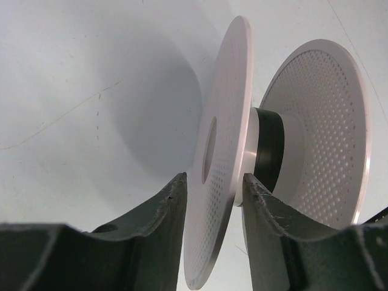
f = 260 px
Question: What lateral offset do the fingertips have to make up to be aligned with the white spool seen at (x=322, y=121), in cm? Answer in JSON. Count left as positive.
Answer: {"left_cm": -6.5}

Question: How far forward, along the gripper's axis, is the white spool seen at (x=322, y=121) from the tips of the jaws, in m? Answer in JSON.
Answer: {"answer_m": 0.031}

